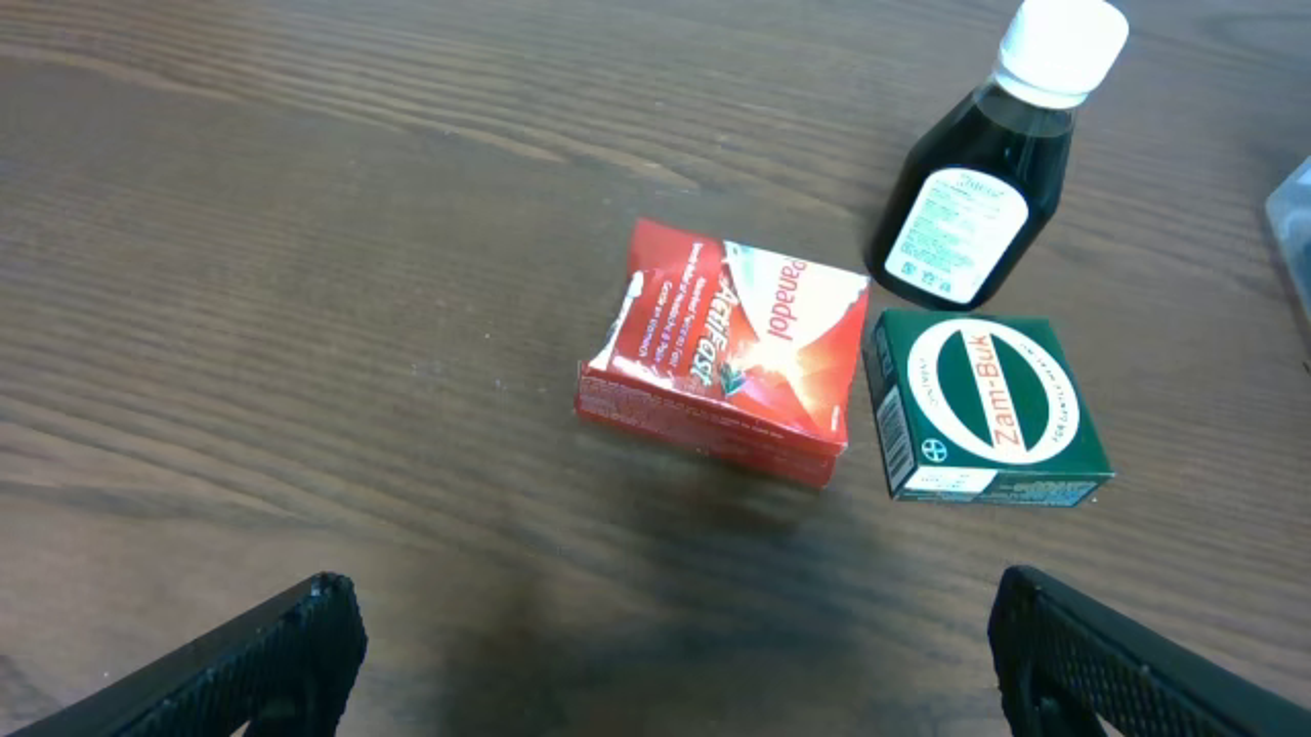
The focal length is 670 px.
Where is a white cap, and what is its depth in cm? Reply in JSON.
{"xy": [1068, 33], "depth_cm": 18.6}
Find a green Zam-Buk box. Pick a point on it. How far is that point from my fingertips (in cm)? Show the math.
Where the fingertips would meet: at (653, 605), depth ~ 9.5 cm
Green Zam-Buk box: at (986, 422), depth ~ 21.1 cm
Ahead = object depth - fingertip depth = 21.1 - 9.5 = 11.6 cm
Right of the fingertips ~ 10.5 cm
Down from the fingertips ~ -1.7 cm
Straight-line distance = sqrt(ahead**2 + right**2 + down**2) = sqrt(11.6**2 + 10.5**2 + (-1.7)**2) = 15.7 cm
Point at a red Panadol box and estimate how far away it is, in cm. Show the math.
Location: (722, 369)
Opposite edges: (618, 317), (849, 384)
Span in the image = sqrt((849 - 618)**2 + (384 - 317)**2) = 241 px
Real span ~ 7.6 cm
Depth = focal length * real span / span in the image = 670 * 7.6 / 241 = 21.1 cm
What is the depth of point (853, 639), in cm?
19.3
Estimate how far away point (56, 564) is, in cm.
18.8
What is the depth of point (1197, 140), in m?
0.35
